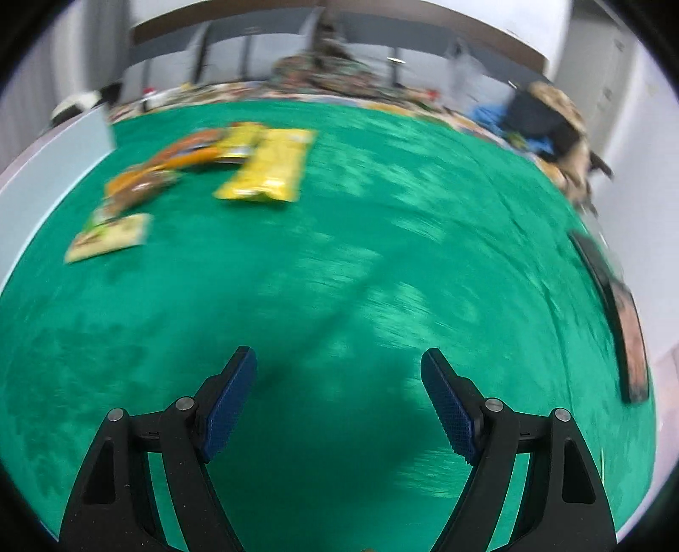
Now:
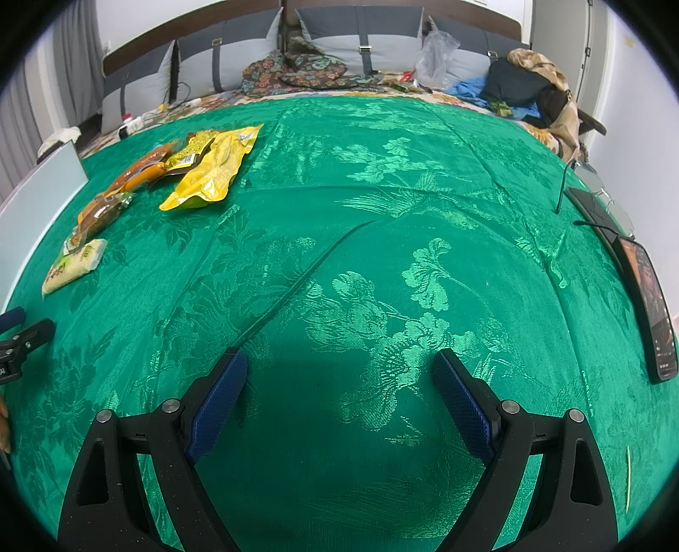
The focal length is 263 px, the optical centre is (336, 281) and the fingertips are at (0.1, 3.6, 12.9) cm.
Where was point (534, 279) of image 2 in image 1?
[537, 306]
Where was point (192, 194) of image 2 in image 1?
[257, 189]
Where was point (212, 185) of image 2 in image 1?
[279, 184]
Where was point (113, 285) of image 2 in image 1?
[163, 265]
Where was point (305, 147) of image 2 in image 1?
[353, 161]
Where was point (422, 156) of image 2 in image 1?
[453, 186]
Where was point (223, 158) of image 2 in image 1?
[283, 157]
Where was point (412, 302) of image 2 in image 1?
[451, 315]
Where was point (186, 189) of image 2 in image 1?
[246, 181]
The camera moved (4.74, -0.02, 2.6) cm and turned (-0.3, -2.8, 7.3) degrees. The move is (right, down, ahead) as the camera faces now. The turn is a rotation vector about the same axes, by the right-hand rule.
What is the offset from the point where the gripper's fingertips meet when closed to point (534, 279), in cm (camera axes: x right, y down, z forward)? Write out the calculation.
Same point in image 1: (537, 306)
Lens distortion: too large to triangulate
Estimated depth: about 14.1 cm
Right of the camera: about 13.4 cm
Down from the camera: about -0.2 cm
From the fingertips = (right, down, depth) - fingertips = (13.4, -0.2, 14.1) - (0.1, 3.6, 12.9) = (13.3, -3.8, 1.2) cm
Between the fingers? no
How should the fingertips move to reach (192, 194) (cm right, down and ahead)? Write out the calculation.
Same point in image 1: (257, 189)
Lens distortion: too large to triangulate
Estimated depth: about 17.5 cm
Right of the camera: about -11.2 cm
Down from the camera: about -6.8 cm
From the fingertips = (right, down, depth) - fingertips = (-11.2, -6.8, 17.5) - (0.1, 3.6, 12.9) = (-11.3, -10.4, 4.6) cm
Between the fingers? no
